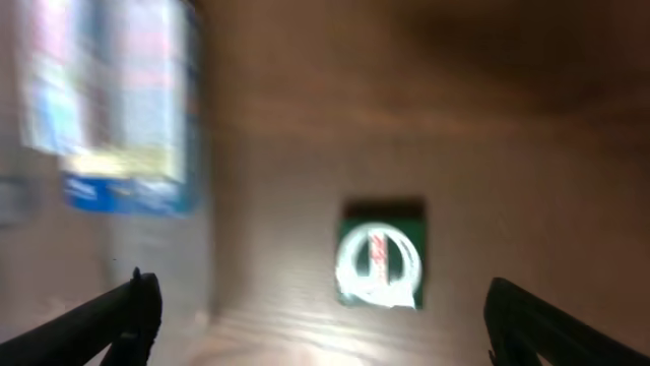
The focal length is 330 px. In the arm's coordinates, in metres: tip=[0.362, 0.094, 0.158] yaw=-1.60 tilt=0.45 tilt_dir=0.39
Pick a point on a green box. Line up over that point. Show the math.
Green box: at (379, 253)
Going straight down, the gripper lands at: (361, 226)
Offset right in the picture ~ 0.013 m
Offset up in the picture ~ -0.019 m
Picture right, in the arm's axes = (cos(yaw), sin(yaw)) = (cos(-1.60), sin(-1.60)) = (-0.029, -1.000)
Picture up, in the arm's axes = (-sin(yaw), cos(yaw)) = (1.000, -0.029)
Move = offset right * picture right + offset up * picture up = 0.013 * (-0.029, -1.000) + (-0.019) * (1.000, -0.029) = (-0.019, -0.012) m
Goal = tip + move = (0.362, 0.094) + (-0.019, -0.012) = (0.343, 0.082) m
Length of the move = sqrt((-0.019)**2 + (-0.012)**2) = 0.022 m
Lined up already (within 0.02 m)? 0.022 >= 0.02, so no
